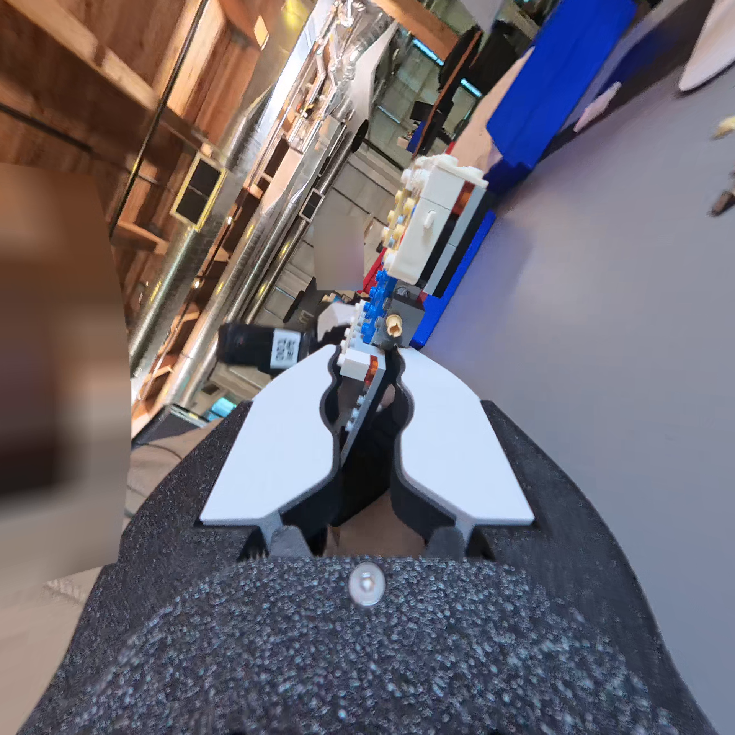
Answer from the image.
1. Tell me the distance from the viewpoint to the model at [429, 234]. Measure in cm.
9.5 centimeters.
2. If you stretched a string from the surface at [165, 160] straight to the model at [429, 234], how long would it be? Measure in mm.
4593 millimeters.
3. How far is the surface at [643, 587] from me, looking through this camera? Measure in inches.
4.2 inches.
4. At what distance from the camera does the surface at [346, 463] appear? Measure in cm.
40.9 centimeters.
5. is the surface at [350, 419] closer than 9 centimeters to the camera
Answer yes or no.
No.
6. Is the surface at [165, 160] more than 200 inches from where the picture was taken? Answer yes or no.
No.
